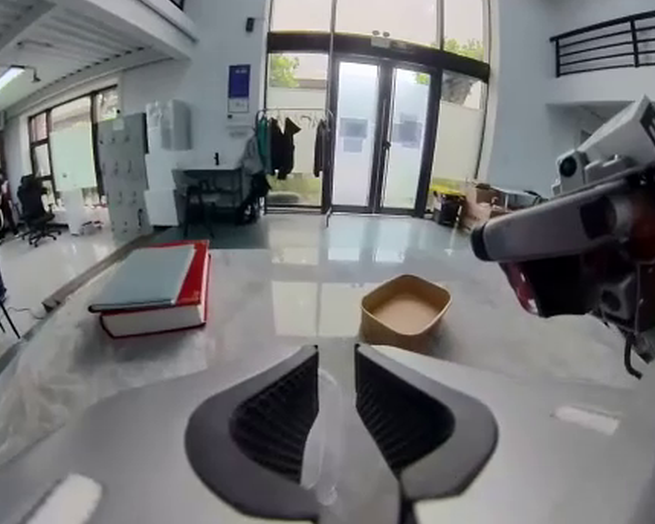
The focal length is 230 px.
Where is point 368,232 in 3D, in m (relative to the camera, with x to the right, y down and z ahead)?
(0.547, -0.381, 3.004)

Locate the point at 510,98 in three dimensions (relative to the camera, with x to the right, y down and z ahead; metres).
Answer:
(2.882, -2.471, 2.460)

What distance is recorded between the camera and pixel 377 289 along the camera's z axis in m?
0.414

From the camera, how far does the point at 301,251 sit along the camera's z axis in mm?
640

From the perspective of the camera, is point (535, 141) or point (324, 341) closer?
point (324, 341)

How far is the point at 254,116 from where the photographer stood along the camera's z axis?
104.02 inches

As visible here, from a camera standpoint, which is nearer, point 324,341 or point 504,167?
point 324,341

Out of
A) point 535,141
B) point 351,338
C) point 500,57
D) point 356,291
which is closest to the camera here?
point 351,338

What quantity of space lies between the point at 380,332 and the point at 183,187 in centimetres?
268.8

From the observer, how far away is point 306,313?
0.413m

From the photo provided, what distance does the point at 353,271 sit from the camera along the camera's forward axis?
0.563 meters

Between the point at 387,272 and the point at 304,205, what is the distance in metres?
3.188

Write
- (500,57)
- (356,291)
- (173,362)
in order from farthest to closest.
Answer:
(500,57), (356,291), (173,362)

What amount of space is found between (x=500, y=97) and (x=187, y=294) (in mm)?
4374

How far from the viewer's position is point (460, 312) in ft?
1.409

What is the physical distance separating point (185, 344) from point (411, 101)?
3.874 m

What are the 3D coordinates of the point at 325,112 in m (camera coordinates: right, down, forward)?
(-0.029, -2.085, 2.815)

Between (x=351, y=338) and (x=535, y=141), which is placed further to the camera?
(x=535, y=141)

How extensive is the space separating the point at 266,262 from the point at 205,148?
313.6 centimetres

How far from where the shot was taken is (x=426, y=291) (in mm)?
443

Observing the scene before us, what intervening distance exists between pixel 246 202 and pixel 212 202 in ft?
1.735

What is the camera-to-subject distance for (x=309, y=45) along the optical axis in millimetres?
2376

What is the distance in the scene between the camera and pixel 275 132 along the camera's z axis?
8.581 feet
